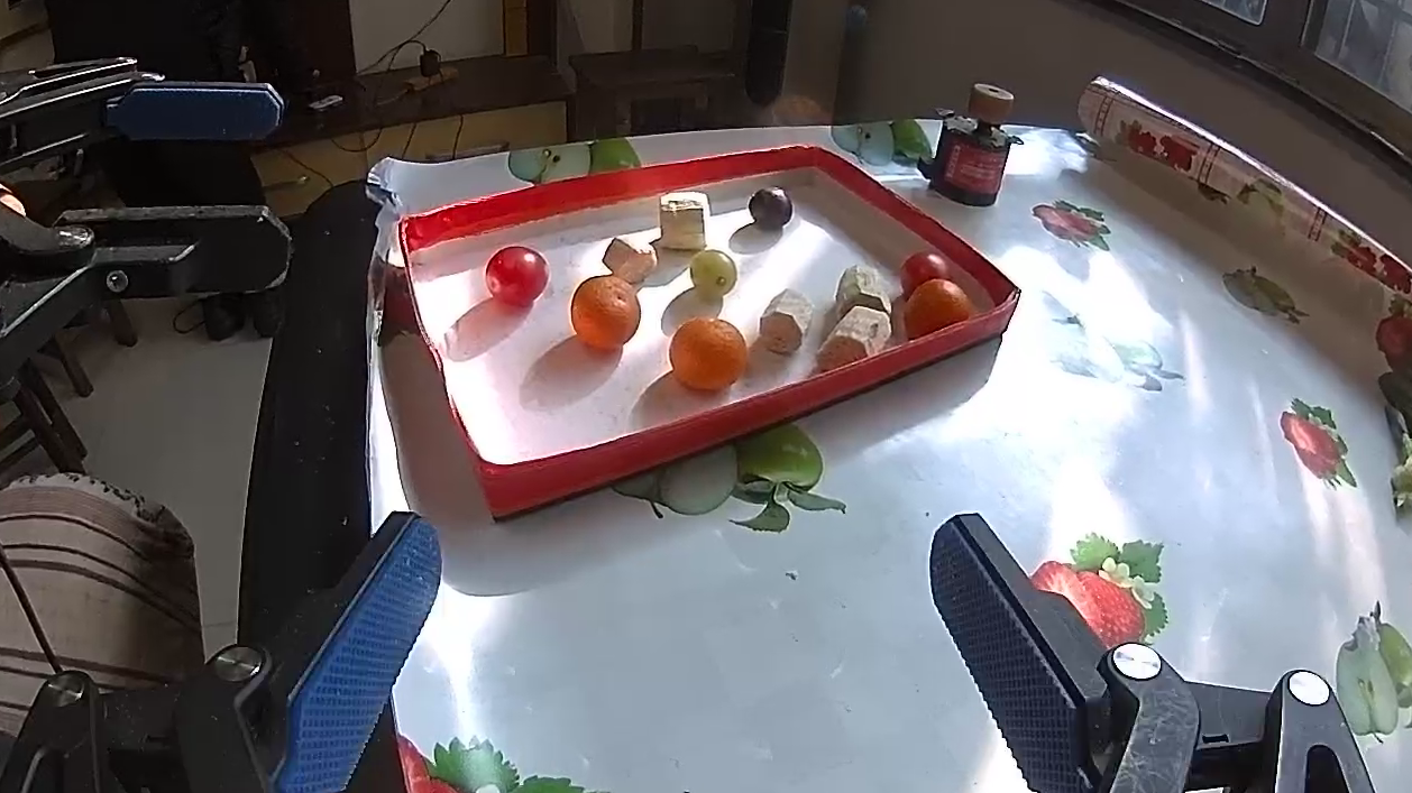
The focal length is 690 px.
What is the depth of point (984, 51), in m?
1.67
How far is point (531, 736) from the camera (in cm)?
18.7
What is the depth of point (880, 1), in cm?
200.2
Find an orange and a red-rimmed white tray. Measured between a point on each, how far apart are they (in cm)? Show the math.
Orange: pixel (604, 310), depth ≈ 31.8 cm
Red-rimmed white tray: pixel (553, 416), depth ≈ 29.9 cm
Offset in the image plane ≈ 5.1 cm
Depth offset = 31.8 - 29.9 = 1.9 cm
Distance = sqrt(offset in the image plane^2 + depth offset^2) = sqrt(5.1^2 + 1.9^2) = 5.4 cm
